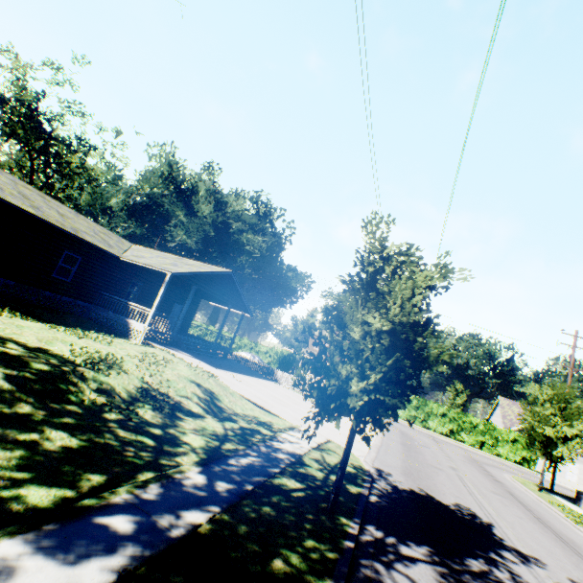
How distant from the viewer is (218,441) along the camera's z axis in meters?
8.52

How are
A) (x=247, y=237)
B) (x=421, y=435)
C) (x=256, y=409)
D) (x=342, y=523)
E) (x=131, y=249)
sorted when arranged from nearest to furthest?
(x=342, y=523) < (x=256, y=409) < (x=131, y=249) < (x=421, y=435) < (x=247, y=237)

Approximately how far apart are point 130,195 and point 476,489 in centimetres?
7355

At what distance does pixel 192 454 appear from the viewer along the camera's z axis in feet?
23.3

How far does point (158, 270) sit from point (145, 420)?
44.3ft

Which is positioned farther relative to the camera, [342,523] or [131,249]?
[131,249]

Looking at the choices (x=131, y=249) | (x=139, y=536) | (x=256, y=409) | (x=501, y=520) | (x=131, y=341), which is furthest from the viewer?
(x=131, y=249)

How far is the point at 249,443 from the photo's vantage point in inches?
352

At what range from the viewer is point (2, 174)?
17.4 metres

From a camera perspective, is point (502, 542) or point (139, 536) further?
point (502, 542)

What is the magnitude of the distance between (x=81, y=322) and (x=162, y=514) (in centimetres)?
1628

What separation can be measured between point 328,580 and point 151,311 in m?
16.6

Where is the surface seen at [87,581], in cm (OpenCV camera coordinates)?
(-205, 291, 310)

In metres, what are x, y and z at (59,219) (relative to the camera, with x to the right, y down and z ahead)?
(-12.93, -4.04, 17.23)

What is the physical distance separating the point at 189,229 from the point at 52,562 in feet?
236

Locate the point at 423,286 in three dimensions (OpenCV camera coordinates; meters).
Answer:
(2.76, -0.11, 6.41)

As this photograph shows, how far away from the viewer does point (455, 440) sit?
122 feet

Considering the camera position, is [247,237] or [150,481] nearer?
[150,481]

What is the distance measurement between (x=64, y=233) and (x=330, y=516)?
63.0 ft

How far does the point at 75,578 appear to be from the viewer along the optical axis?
10.1 feet

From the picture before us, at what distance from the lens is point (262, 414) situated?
13.7m

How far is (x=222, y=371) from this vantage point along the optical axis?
19.0 m

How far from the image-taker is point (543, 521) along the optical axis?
12.7m
